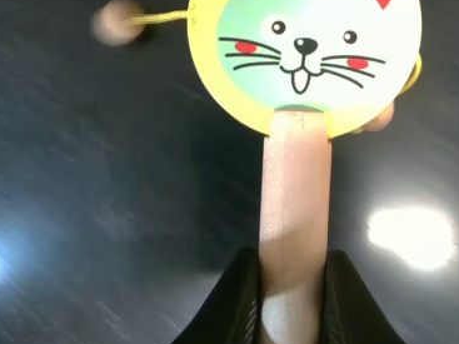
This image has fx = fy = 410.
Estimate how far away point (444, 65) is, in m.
0.128
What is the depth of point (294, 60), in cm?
8.5
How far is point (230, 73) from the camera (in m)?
0.086
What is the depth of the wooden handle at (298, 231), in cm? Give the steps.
Physical size ≈ 1.4 cm
Edge pixels: (259, 230), (326, 233)
Apparent size = √((326 − 259)² + (233 − 230)²) = 67 px
Distance = focal length × physical size / apparent size = 410 × 1.4 / 67 = 8.6 cm
